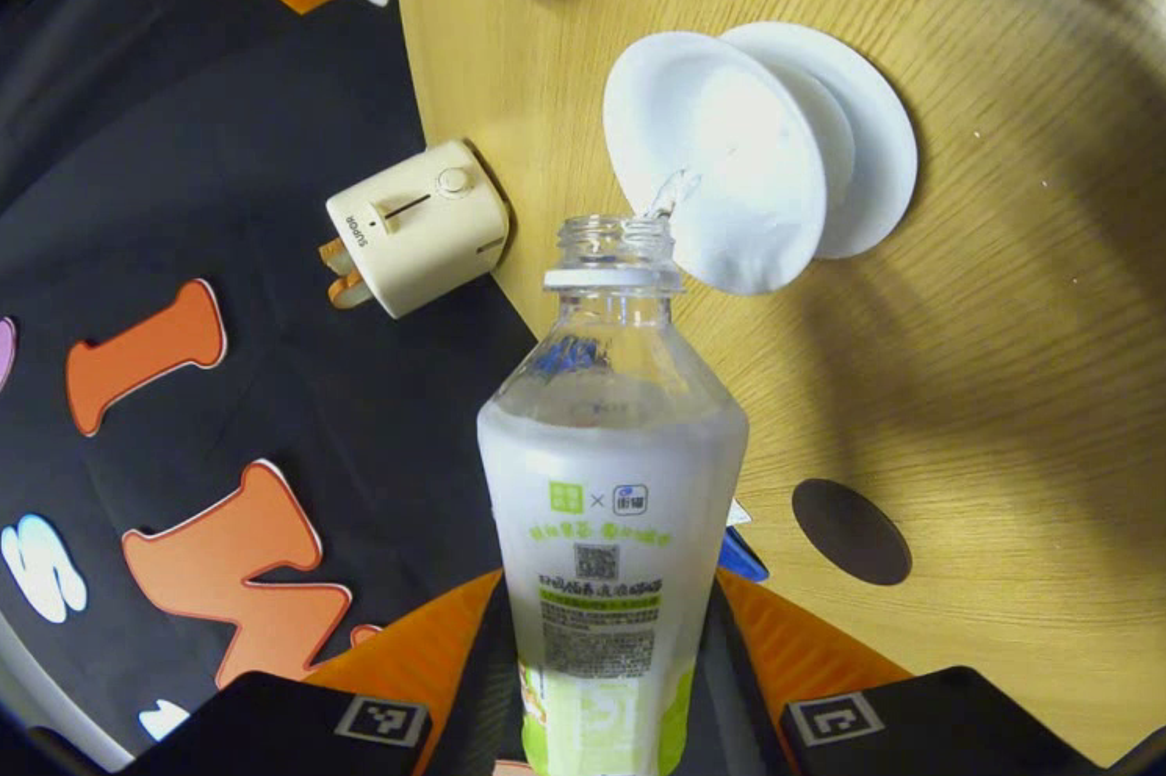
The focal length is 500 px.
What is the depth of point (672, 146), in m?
0.152
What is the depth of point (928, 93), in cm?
11.0
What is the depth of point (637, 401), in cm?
9.4
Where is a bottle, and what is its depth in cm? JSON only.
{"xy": [611, 426], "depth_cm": 9.0}
